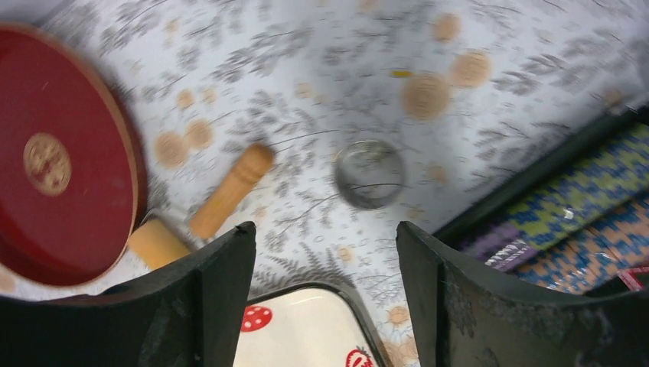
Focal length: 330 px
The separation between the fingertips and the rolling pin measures 26.8 cm.
